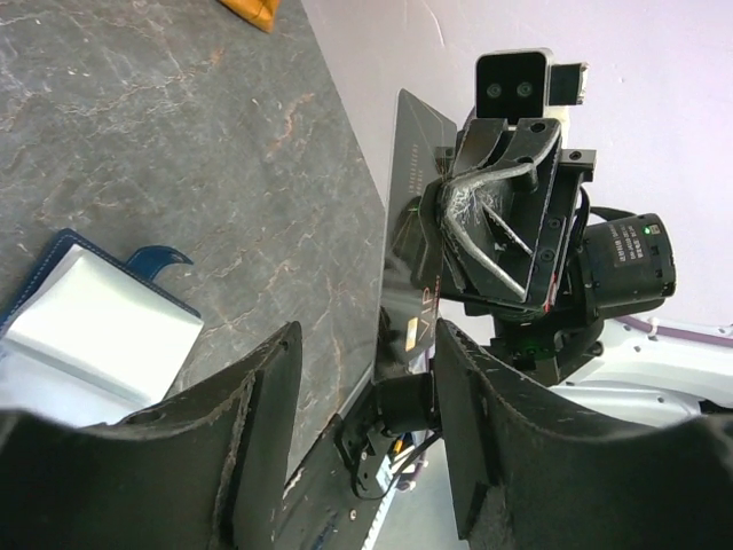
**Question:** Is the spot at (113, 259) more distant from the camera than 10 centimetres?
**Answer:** Yep.

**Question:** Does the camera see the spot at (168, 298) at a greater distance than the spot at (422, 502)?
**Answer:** Nope.

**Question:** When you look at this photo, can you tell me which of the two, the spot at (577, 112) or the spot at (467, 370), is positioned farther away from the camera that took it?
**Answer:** The spot at (577, 112).

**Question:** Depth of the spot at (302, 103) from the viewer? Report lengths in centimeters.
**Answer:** 57.3 centimetres.

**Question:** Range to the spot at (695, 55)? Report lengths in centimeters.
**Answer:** 55.9 centimetres.

